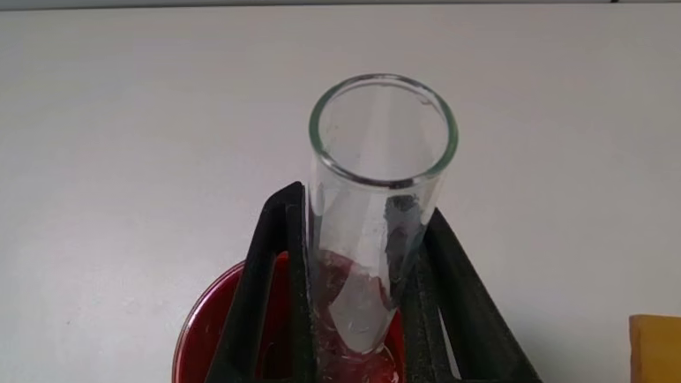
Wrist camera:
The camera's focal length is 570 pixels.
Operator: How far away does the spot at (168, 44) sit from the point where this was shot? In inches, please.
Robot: approx. 13.0 inches
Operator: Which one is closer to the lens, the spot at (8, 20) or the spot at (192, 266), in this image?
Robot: the spot at (192, 266)
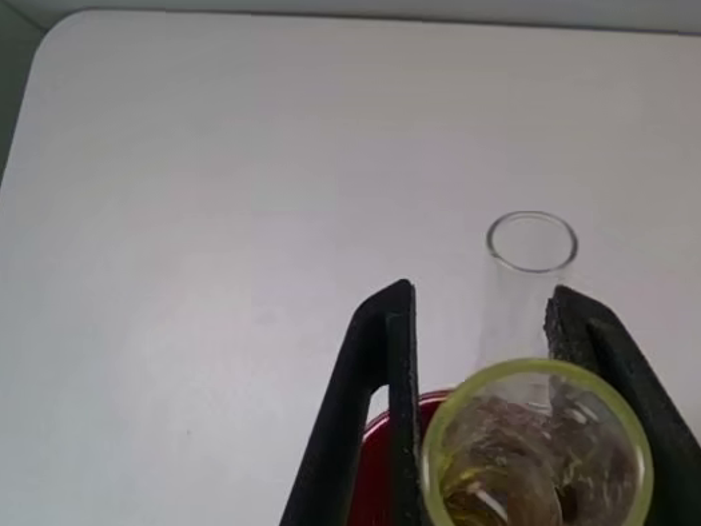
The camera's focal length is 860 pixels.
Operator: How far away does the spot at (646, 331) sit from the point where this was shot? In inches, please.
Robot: approx. 12.2 inches
